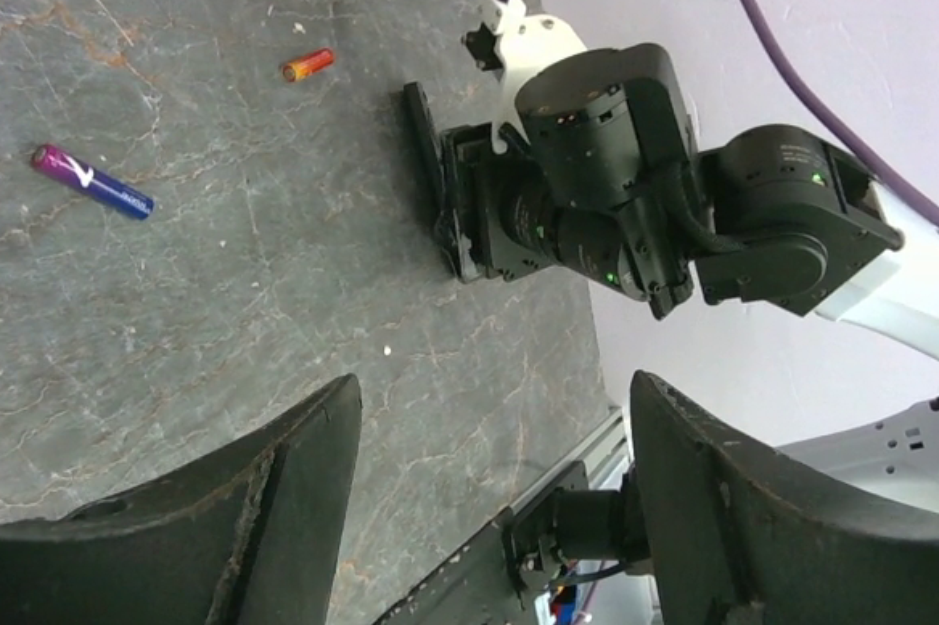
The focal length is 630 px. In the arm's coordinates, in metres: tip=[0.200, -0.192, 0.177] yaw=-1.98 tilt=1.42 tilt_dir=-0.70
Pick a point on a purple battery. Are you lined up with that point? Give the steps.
Purple battery: at (55, 163)
Going straight down, the gripper lands at: (60, 446)
Error right in the image ≈ -0.032 m
Error up in the image ≈ 0.096 m
Image right, in the arm's axes = (cos(yaw), sin(yaw)) = (cos(-1.98), sin(-1.98)) = (-0.398, -0.917)
Image up, in the arm's axes = (-sin(yaw), cos(yaw)) = (0.917, -0.398)
Move = error right * image right + error up * image up = -0.032 * (-0.398, -0.917) + 0.096 * (0.917, -0.398) = (0.101, -0.009) m
Target = tip + move = (0.200, -0.192) + (0.101, -0.009) = (0.301, -0.201) m
Distance to move = sqrt(0.101^2 + (-0.009)^2) = 0.101 m
Lined up (within 0.02 m)? 0.101 >= 0.02, so no
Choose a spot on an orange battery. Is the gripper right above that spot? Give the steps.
Orange battery: at (303, 66)
Going straight down, the gripper lands at: (60, 446)
Error right in the image ≈ 0.071 m
Error up in the image ≈ 0.225 m
Image right, in the arm's axes = (cos(yaw), sin(yaw)) = (cos(-1.98), sin(-1.98)) = (-0.398, -0.917)
Image up, in the arm's axes = (-sin(yaw), cos(yaw)) = (0.917, -0.398)
Move = error right * image right + error up * image up = 0.071 * (-0.398, -0.917) + 0.225 * (0.917, -0.398) = (0.178, -0.155) m
Target = tip + move = (0.200, -0.192) + (0.178, -0.155) = (0.378, -0.347) m
Distance to move = sqrt(0.178^2 + (-0.155)^2) = 0.236 m
Lined up (within 0.02 m)? 0.236 >= 0.02, so no
